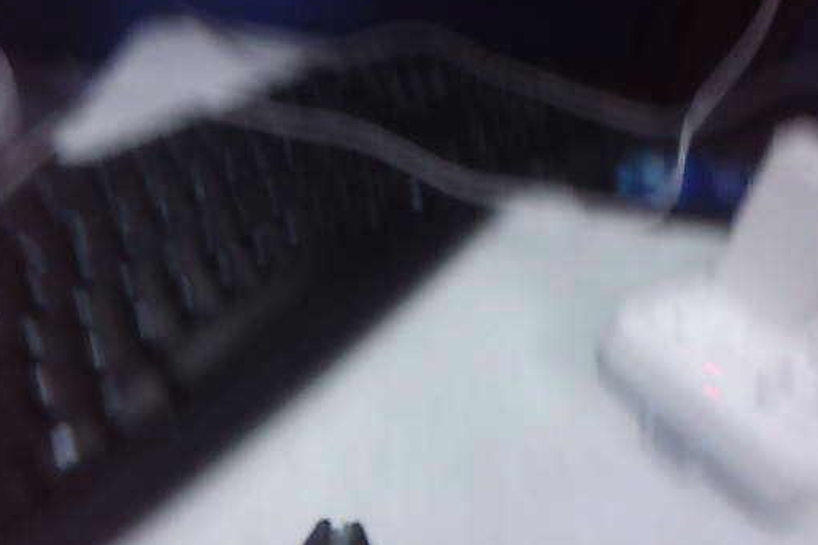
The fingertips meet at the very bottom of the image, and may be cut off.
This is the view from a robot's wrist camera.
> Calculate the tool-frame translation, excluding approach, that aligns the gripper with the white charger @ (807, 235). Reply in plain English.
Move the gripper 6.3 inches to the right and 2.2 inches down.
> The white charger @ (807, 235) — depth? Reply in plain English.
I'd say 11.0 inches.
